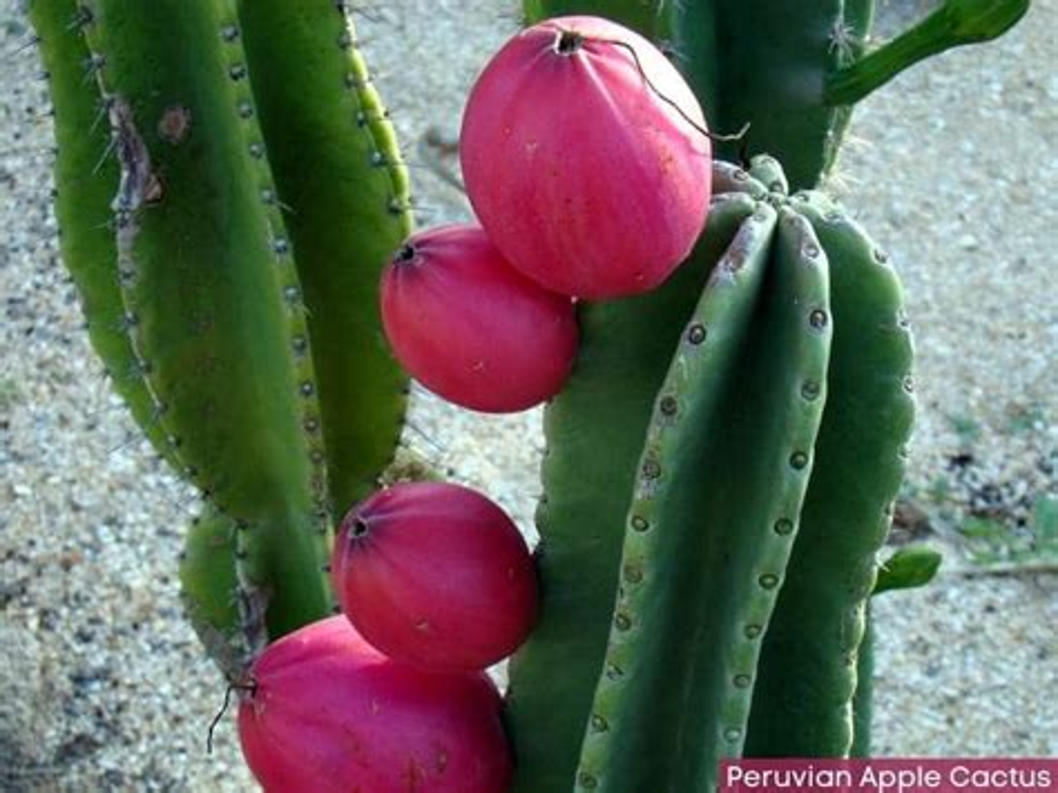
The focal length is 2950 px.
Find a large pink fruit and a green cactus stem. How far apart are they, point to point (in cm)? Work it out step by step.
Large pink fruit: at (585, 157), depth ≈ 71.4 cm
Green cactus stem: at (840, 505), depth ≈ 78.4 cm
Offset in the image plane ≈ 11.1 cm
Depth offset = 78.4 − 71.4 = 7.0 cm
Straight-line distance = √(offset in the image plane² + depth offset²) = √(11.1² + 7.0²) = 13.1 cm
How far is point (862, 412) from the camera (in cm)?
76.9
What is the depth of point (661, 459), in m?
0.73
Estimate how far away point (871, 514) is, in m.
0.78
